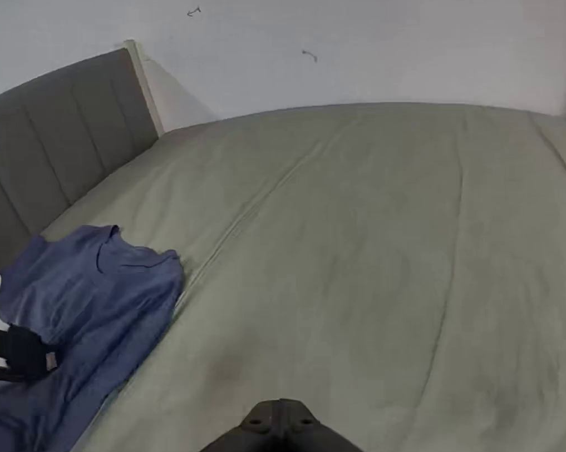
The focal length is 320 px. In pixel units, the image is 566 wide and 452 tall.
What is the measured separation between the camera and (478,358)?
0.20 meters

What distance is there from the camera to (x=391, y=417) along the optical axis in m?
0.18

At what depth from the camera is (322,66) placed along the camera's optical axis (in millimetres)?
889

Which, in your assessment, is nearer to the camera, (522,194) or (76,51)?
(522,194)

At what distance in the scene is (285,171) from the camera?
0.55m

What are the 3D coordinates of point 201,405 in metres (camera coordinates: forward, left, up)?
(0.214, 0.064, -0.139)

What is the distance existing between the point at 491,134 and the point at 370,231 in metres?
0.47

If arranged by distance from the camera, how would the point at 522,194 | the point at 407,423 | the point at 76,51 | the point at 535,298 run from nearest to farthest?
1. the point at 407,423
2. the point at 535,298
3. the point at 522,194
4. the point at 76,51

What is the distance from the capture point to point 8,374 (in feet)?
0.71

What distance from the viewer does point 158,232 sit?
1.508ft

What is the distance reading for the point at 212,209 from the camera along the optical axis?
1.578ft

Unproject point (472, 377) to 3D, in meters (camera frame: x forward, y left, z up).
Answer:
(0.191, -0.145, -0.108)

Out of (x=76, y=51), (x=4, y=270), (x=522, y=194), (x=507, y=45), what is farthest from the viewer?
(x=76, y=51)

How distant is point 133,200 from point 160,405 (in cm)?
46.9

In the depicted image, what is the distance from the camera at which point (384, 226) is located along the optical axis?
14.43 inches

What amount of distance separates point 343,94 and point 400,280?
2.584ft

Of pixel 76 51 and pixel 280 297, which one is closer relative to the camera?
pixel 280 297

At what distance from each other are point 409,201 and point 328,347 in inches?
9.71

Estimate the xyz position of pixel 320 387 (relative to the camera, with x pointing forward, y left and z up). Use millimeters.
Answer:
(214, -29, -120)

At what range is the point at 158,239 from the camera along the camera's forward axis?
0.44 m

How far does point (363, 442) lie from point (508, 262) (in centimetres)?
24.1

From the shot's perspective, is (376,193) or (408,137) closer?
(376,193)

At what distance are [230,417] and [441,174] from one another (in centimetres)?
44.6
